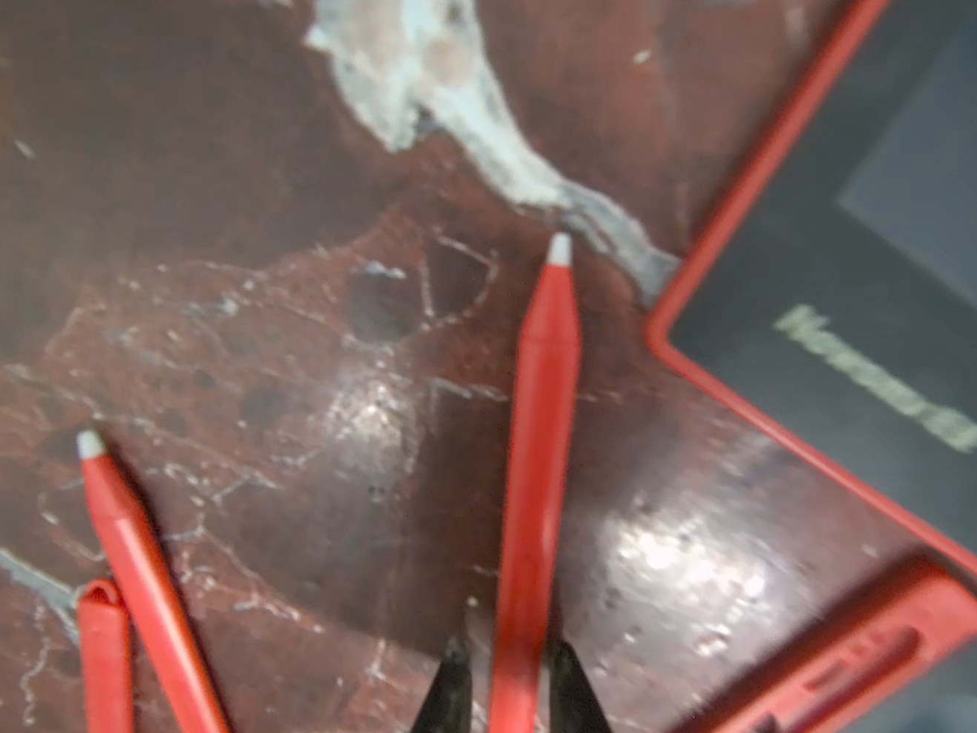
- Where does the red stylus seen at (x=550, y=339) sit laterally compared with the fingertips?
- Right by 0.6 cm.
- What's the camera's distance to the red stylus seen at (x=550, y=339)?
(A) 7.2 cm (B) 15.4 cm (C) 33.2 cm
- A
